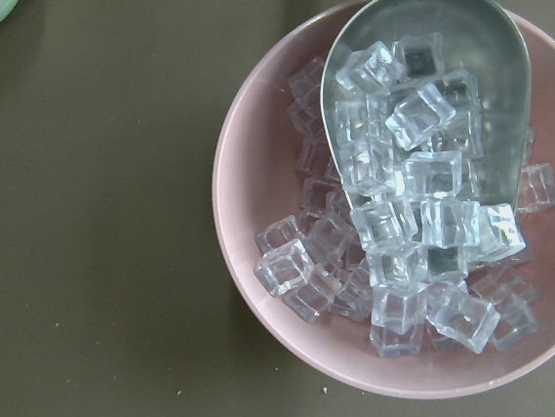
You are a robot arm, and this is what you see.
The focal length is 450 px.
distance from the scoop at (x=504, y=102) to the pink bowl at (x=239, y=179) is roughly 14.0 cm
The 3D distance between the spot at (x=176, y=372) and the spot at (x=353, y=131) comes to 20.2 cm.
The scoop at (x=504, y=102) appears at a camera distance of 22.1 cm.
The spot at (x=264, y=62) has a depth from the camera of 22.8 cm.
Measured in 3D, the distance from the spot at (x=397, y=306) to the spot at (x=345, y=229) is 5.2 cm.
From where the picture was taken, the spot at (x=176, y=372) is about 30.8 cm away.
